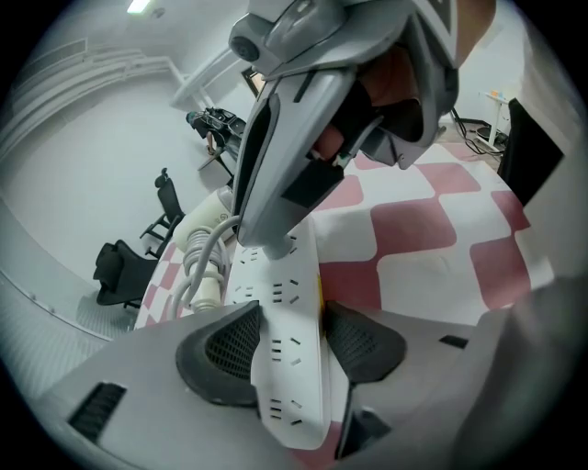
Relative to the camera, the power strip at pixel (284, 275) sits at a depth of 11.3 cm.
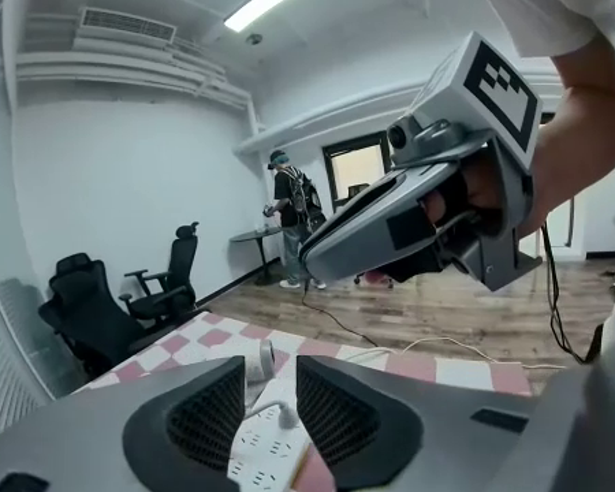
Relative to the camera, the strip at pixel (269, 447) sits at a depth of 17.9 cm.
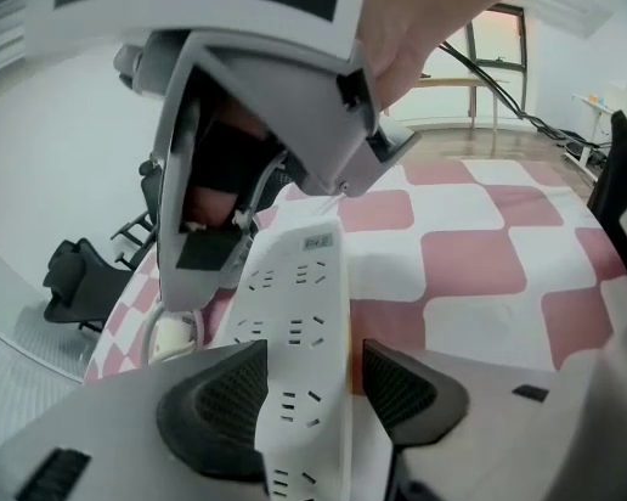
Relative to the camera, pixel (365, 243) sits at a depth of 16.7 cm.
